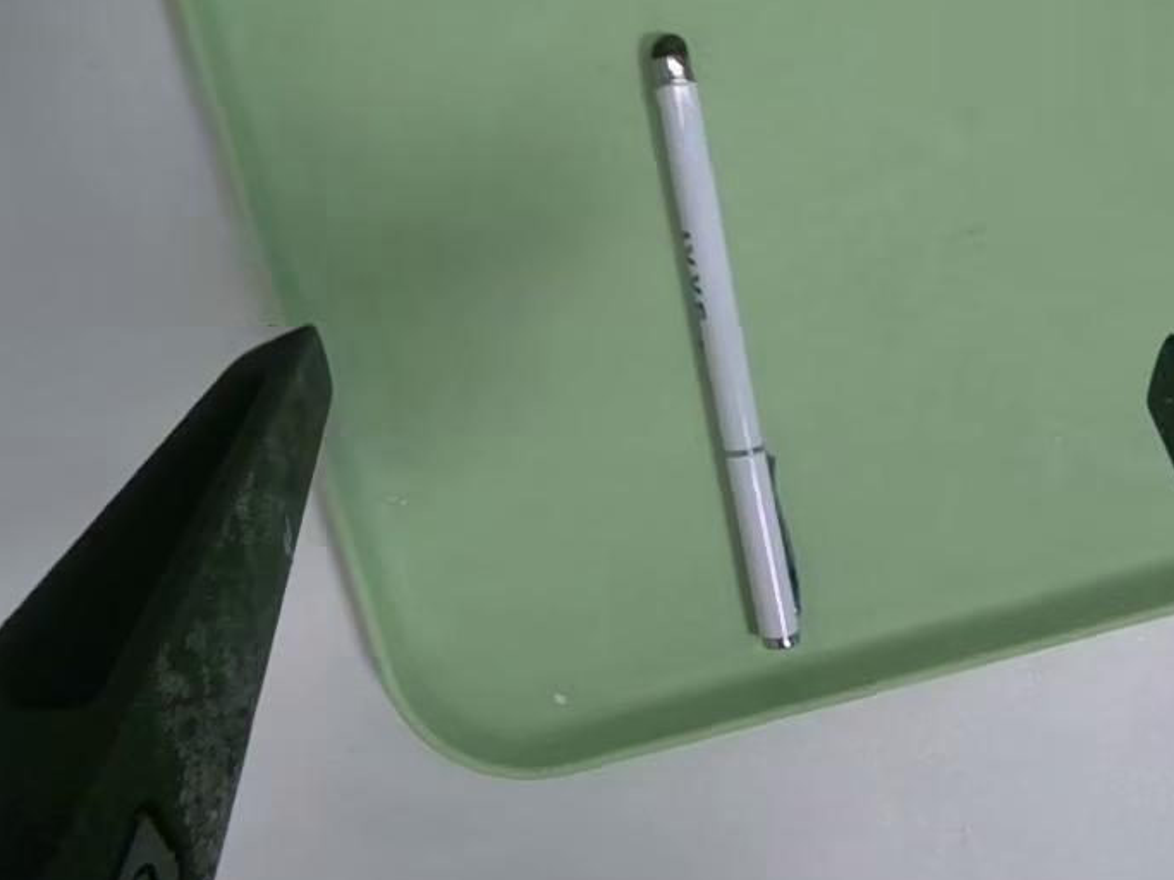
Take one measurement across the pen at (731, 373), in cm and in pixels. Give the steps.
Actual size ~ 13.9 cm
Edge pixels: (666, 34), (784, 648)
Apparent size = sqrt((784 - 666)**2 + (648 - 34)**2) = 625 px
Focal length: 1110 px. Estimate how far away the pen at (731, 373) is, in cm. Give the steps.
Depth = focal length * actual size / apparent size = 1110 * 13.9 / 625 = 24.7 cm
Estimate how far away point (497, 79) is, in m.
0.243
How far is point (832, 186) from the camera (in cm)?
25.0
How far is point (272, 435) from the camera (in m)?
0.104
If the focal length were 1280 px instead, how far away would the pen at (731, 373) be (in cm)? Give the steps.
Depth = focal length * actual size / apparent size = 1280 * 13.9 / 625 = 28.5 cm
